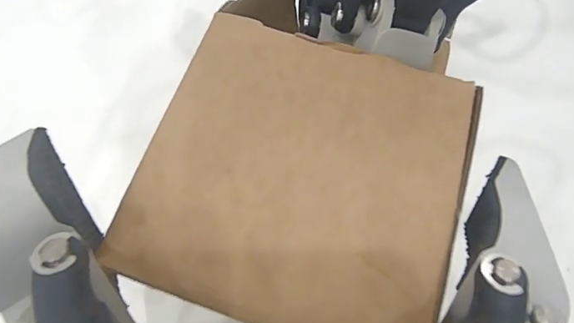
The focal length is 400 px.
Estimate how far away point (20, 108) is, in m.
0.212
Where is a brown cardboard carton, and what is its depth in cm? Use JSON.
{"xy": [296, 194], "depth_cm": 10.0}
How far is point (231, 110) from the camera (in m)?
0.112
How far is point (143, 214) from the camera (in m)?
0.098
